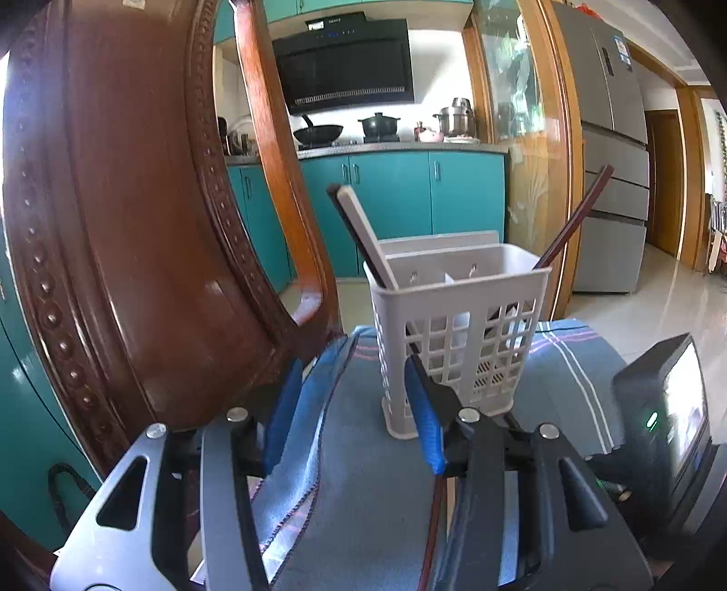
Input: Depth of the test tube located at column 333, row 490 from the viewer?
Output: No test tube in view, so I can't say.
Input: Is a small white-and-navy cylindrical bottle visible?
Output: no
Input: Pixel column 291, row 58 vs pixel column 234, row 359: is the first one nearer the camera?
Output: no
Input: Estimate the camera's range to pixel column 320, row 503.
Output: 7.1 inches
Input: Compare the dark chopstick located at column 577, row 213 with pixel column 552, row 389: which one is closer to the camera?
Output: the dark chopstick located at column 577, row 213
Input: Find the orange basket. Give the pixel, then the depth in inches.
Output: I can't tell, because I don't see any orange basket.
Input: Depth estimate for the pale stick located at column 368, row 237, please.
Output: 6.1 inches
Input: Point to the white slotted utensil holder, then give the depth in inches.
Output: column 459, row 328, 7.6 inches
